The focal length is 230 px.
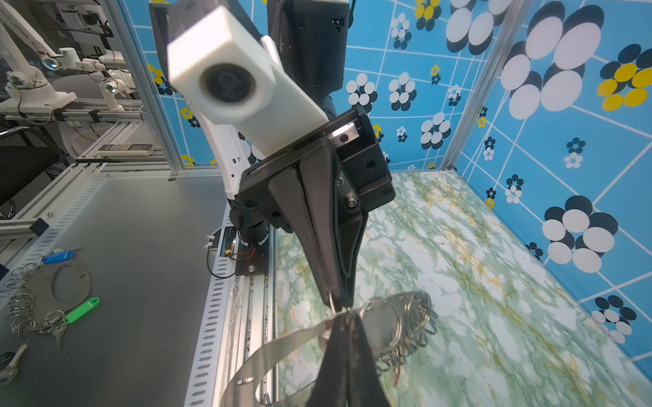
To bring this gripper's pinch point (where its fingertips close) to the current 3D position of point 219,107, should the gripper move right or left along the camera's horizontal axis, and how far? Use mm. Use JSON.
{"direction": "left", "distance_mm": 54}

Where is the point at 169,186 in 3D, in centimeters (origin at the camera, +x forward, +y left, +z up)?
(66.9, 51.5, 3.1)

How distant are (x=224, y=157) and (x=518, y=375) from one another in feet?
2.186

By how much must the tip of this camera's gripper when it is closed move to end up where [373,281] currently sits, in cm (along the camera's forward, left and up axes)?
(43.8, -6.9, -13.3)

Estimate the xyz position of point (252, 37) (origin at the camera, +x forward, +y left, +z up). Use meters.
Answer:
(0.106, 0.043, 0.070)

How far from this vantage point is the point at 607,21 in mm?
514

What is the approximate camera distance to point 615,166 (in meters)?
0.512

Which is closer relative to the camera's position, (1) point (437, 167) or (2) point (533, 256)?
(2) point (533, 256)

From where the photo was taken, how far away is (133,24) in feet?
1.706

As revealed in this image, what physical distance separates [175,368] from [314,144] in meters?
0.458

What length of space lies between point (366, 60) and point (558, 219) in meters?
0.680

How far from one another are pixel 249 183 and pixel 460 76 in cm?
86.1

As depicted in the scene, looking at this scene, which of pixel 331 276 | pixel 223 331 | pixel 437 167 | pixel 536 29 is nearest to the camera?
pixel 331 276

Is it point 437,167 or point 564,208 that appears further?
point 437,167

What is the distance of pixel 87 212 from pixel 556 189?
122.1cm

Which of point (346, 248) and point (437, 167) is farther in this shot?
point (437, 167)

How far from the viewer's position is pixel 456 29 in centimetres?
68.4

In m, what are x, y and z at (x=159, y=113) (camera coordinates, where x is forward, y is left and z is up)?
(0.621, 0.505, 0.214)

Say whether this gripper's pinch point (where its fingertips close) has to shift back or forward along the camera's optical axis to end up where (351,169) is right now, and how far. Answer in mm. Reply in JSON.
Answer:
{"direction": "forward", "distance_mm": 63}

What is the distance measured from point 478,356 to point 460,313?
0.260ft

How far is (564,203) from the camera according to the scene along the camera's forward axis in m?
0.609

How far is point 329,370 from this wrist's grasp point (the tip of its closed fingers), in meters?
0.031

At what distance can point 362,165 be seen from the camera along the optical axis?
156 mm

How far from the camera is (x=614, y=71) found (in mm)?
506

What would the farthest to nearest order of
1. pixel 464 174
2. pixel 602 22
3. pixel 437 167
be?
1. pixel 437 167
2. pixel 464 174
3. pixel 602 22

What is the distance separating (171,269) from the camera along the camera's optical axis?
49.3 cm

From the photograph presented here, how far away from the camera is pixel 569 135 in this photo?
590 millimetres
